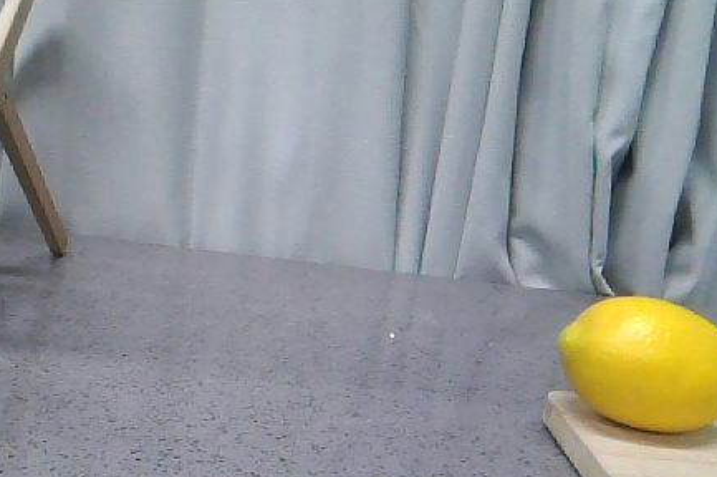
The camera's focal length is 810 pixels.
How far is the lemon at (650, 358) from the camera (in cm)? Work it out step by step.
True size: about 6.2 cm
Edge pixels: (650, 298), (650, 429)
Size in pixels = 429 - 298 = 131 px
Depth = focal length * true size / size in pixels = 810 * 6.2 / 131 = 38.3 cm
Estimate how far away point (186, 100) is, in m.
0.733
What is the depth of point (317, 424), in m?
0.419
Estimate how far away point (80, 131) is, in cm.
72.7
